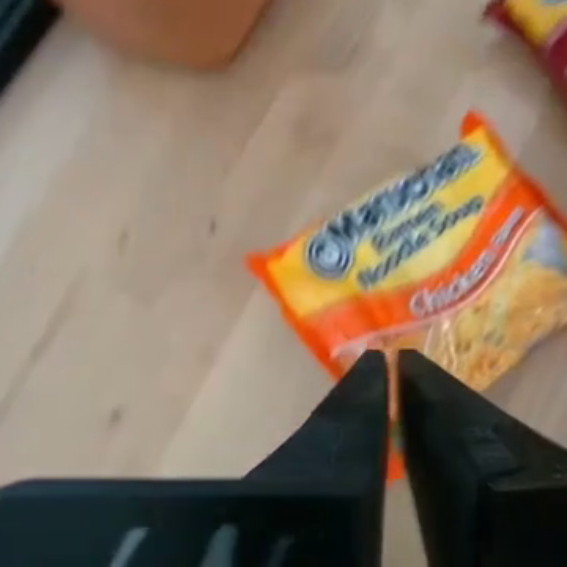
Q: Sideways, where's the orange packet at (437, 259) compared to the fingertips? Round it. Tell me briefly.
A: For the orange packet at (437, 259): 0.03 m to the right.
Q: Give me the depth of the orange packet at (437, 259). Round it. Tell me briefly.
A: Its depth is about 0.23 m.
